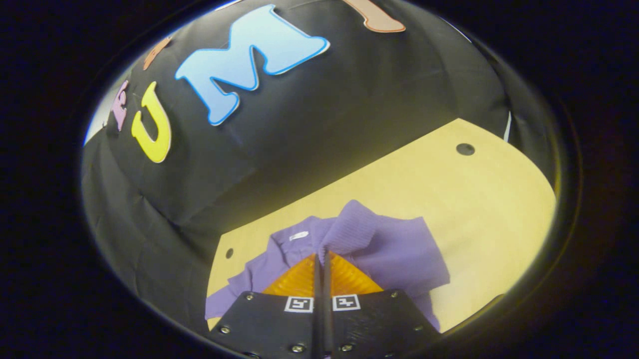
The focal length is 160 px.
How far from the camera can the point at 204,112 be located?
32.3 cm

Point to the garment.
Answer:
(389, 249)

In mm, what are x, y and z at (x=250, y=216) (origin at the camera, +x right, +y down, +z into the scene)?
(-294, 158, 618)

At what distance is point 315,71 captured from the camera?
0.288 meters

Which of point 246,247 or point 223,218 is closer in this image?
point 246,247

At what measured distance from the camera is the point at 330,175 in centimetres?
50.8

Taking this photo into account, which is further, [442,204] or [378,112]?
[378,112]

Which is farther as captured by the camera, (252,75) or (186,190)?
(186,190)

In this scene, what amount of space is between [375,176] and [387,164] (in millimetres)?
61

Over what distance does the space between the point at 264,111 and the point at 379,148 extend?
0.352 m

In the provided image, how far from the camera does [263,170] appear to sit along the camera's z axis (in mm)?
470

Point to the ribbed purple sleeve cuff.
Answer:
[349,231]

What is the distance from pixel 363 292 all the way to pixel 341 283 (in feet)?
0.057

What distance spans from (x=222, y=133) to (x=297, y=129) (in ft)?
0.727

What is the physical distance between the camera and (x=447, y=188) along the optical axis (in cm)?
27.6

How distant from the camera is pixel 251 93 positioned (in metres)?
0.312

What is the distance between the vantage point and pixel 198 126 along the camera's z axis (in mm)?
348

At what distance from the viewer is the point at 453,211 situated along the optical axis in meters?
0.235

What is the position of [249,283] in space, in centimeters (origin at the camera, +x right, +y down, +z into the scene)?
(-20.4, 32.8, 34.4)
